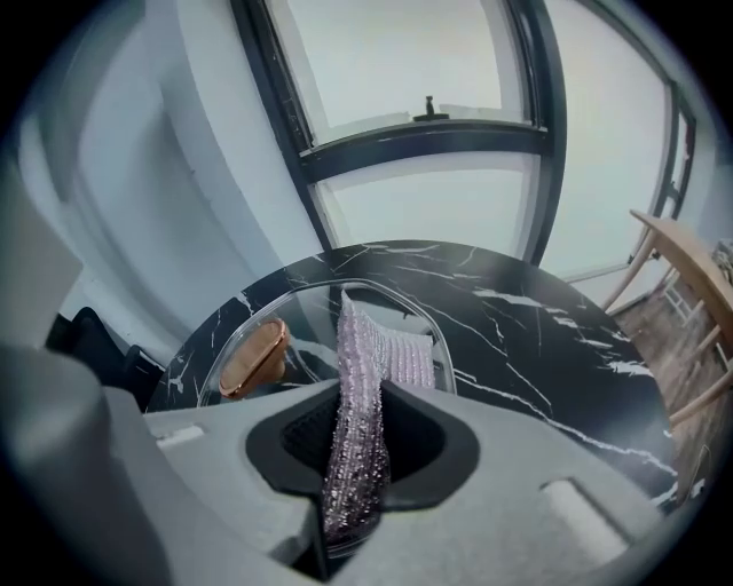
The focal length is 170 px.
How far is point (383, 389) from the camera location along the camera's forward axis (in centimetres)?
8.6

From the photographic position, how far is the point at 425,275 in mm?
232

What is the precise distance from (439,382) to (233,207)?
1.429 feet

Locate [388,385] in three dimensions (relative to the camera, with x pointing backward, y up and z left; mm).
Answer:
(-88, -51, -11)

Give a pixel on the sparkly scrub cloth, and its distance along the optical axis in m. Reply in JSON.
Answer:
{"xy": [357, 377], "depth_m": 0.090}

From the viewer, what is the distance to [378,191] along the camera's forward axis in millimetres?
566

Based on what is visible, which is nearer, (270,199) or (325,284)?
(325,284)

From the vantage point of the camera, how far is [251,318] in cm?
26.3

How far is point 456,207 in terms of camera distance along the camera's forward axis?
591mm

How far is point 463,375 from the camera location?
0.130 metres

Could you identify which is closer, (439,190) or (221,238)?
(221,238)

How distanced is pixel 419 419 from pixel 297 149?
25.09 inches

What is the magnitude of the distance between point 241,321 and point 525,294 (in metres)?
0.433

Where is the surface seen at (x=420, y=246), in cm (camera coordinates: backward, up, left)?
(-28.7, 8.1, -9.2)

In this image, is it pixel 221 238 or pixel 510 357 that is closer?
pixel 510 357

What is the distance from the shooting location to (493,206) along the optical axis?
1.865 ft

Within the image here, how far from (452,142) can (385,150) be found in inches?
8.40

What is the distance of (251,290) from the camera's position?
0.341m
